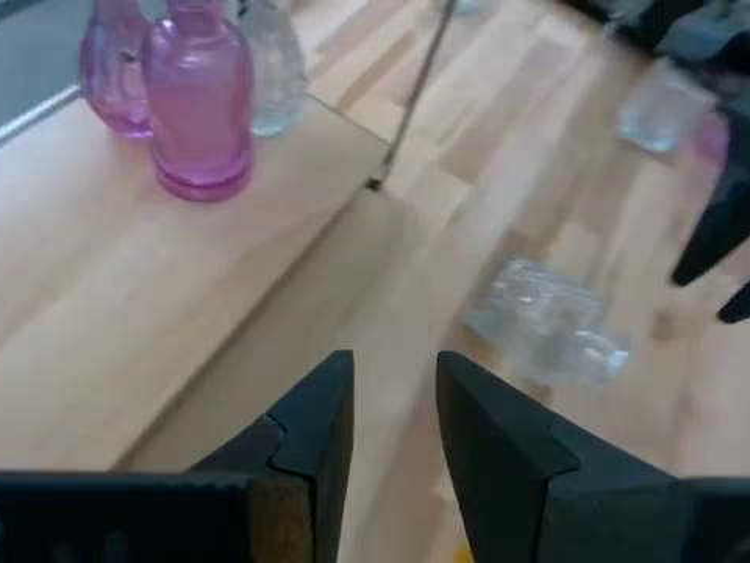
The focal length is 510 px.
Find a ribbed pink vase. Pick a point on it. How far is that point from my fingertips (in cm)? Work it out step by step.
Where the fingertips would meet: at (402, 374), depth ~ 11.0 cm
Ribbed pink vase: at (194, 55), depth ~ 25.7 cm
Forward = object depth - fingertip depth = 25.7 - 11.0 = 14.7 cm
Right of the fingertips ~ -9.2 cm
Down from the fingertips ~ -13.7 cm
Distance = sqrt(forward**2 + right**2 + down**2) = sqrt(14.7**2 + (-9.2)**2 + (-13.7)**2) = 22.1 cm
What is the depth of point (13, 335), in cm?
26.5
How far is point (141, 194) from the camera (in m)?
0.33
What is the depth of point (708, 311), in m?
0.43
